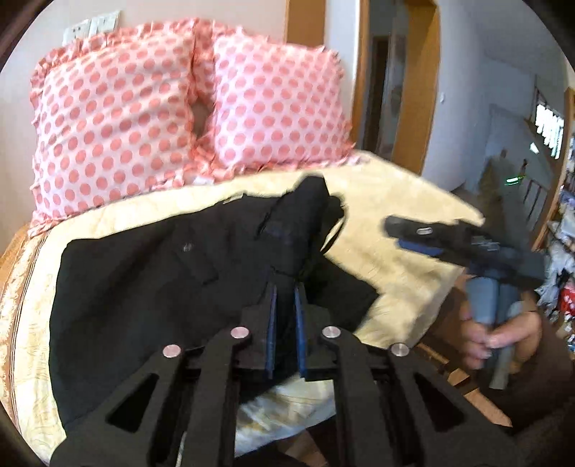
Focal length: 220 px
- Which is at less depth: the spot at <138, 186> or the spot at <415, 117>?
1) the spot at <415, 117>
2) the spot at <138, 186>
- 2
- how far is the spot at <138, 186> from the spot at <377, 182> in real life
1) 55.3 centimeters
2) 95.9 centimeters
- 1
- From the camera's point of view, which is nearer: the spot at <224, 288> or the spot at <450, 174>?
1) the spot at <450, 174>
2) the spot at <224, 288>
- 2
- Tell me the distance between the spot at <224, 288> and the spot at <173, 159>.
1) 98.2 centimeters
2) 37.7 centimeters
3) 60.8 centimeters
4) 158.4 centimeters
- 2
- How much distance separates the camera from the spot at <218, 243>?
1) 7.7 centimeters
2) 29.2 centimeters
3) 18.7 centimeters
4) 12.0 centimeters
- 3
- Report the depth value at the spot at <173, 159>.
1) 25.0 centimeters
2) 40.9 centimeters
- 2
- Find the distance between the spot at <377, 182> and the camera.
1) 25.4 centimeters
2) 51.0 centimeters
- 2
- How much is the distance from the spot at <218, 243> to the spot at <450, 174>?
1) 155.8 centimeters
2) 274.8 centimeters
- 2
